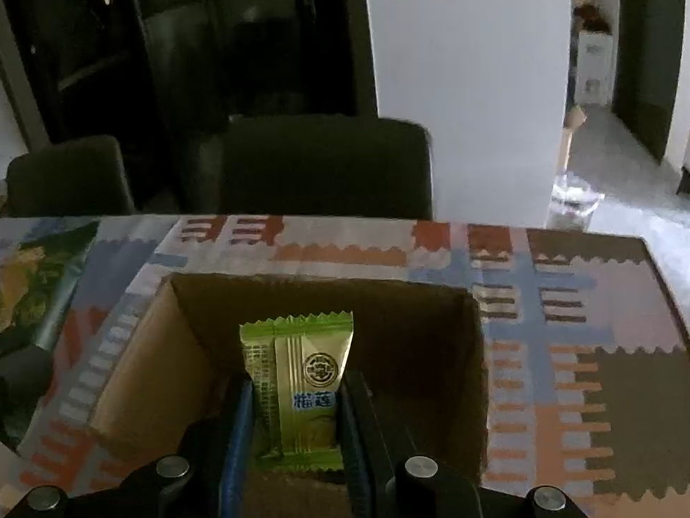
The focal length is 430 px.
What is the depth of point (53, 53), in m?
1.554
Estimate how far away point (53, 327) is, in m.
0.126
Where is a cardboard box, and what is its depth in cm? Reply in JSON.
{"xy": [415, 347], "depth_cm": 31.4}
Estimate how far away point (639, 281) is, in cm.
42.7
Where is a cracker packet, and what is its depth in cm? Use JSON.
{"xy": [294, 356], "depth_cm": 11.5}
